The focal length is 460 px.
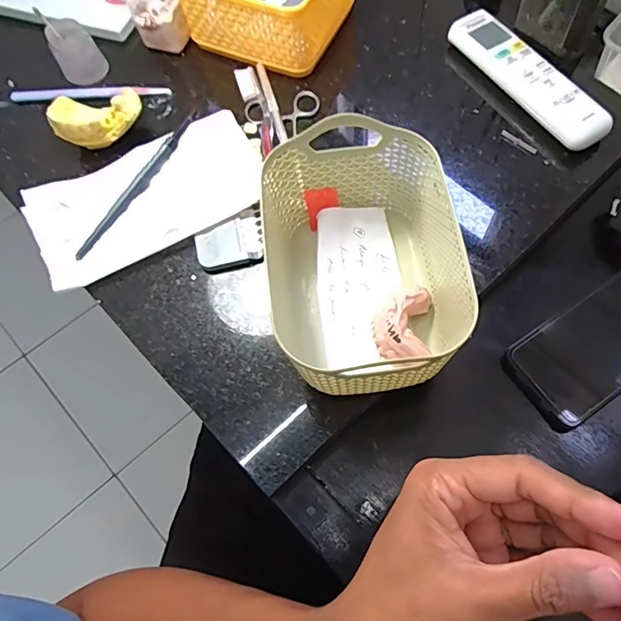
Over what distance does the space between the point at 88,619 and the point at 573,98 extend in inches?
21.09

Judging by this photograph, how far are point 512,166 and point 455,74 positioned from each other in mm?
118

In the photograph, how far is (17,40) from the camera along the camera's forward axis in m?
0.534

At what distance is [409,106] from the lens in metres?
0.437

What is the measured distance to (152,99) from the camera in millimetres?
466

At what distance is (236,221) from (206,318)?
0.277ft

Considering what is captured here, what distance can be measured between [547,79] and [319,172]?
240 mm

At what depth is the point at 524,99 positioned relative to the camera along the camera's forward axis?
1.321 ft

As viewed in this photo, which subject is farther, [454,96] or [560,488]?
[454,96]

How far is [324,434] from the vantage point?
31.2cm

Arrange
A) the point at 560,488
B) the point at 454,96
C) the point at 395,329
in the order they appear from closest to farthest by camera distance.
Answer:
1. the point at 560,488
2. the point at 395,329
3. the point at 454,96

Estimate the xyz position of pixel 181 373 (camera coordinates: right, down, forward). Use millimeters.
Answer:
(-90, 47, 343)

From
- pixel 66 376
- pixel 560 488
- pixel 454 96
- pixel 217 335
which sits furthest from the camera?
pixel 66 376

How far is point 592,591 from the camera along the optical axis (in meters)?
0.137

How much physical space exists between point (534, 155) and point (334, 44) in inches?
9.11

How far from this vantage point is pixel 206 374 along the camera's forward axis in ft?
1.116

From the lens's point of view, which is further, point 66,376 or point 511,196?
point 66,376

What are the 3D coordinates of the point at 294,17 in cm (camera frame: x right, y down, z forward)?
(-1.0, -24.5, 41.7)

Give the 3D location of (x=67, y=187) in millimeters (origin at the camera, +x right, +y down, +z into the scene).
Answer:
(-202, -101, 431)

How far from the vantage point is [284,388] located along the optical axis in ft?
1.087

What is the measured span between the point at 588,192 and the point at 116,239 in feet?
1.333

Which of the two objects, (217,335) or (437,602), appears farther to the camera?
(217,335)

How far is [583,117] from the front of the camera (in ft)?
1.266
